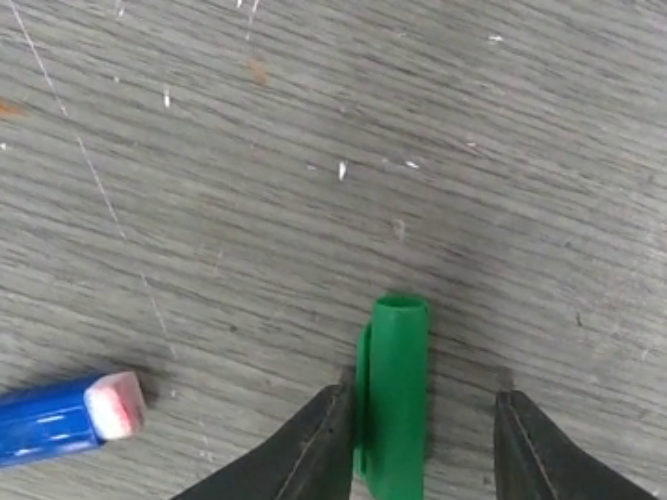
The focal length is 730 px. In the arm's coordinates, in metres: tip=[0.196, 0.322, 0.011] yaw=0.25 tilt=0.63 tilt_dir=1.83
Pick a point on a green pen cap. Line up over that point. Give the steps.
Green pen cap: pixel (392, 344)
Spot straight below the gripper: (423, 404)
Gap right in the picture ≈ -0.006 m
Gap up in the picture ≈ 0.015 m
Picture right, in the arm's axes = (cos(yaw), sin(yaw)) = (cos(0.25), sin(0.25)) = (0.969, 0.247)
Picture up, in the arm's axes = (-sin(yaw), cos(yaw)) = (-0.247, 0.969)
Move = gap right × picture right + gap up × picture up = -0.006 × (0.969, 0.247) + 0.015 × (-0.247, 0.969) = (-0.010, 0.013) m
Goal = tip + move = (0.196, 0.322) + (-0.010, 0.013) = (0.186, 0.335) m
Distance to move = √((-0.010)² + 0.013²) = 0.016 m
Lined up before the move (within 0.02 m)? 0.016 < 0.02, so yes
